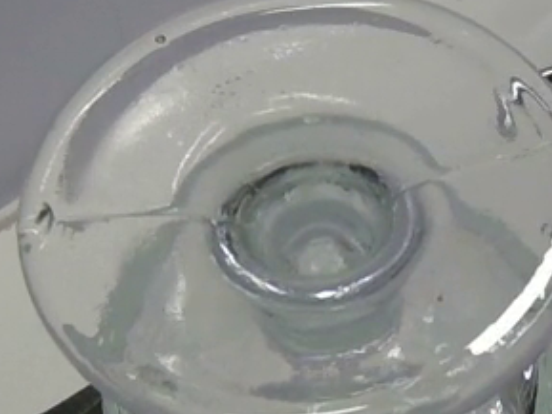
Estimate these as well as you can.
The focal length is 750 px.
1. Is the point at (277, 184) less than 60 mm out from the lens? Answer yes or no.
no
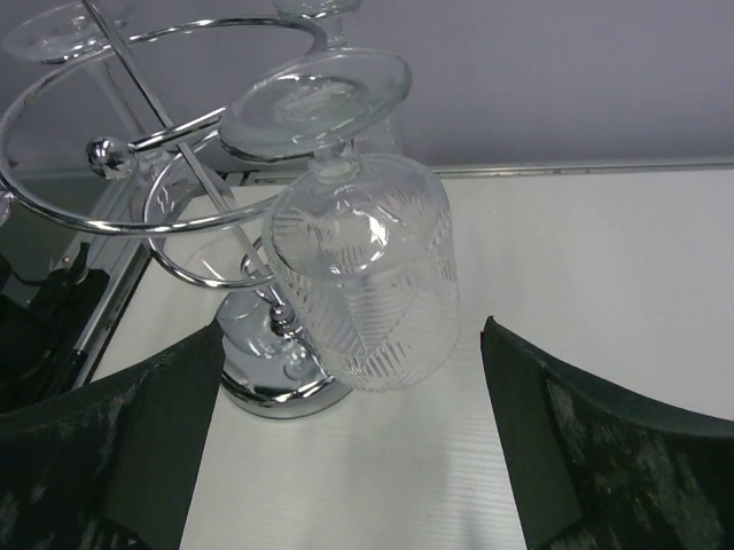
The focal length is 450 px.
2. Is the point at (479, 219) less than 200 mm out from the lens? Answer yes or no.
no
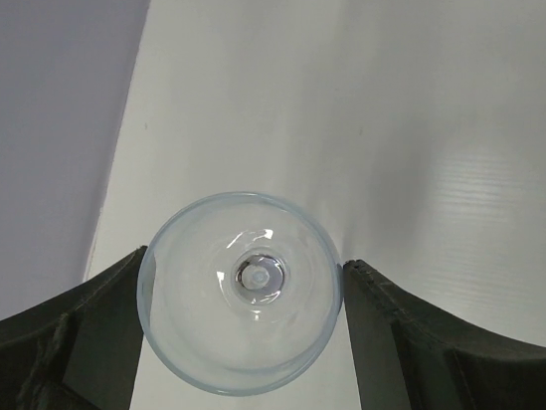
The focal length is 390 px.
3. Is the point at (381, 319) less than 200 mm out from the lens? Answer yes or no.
yes
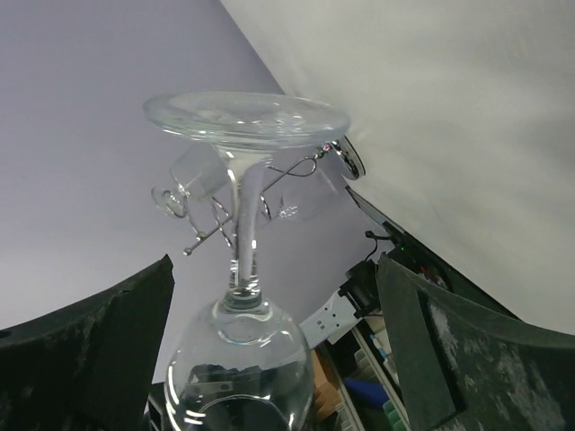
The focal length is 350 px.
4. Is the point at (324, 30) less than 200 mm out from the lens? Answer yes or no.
no
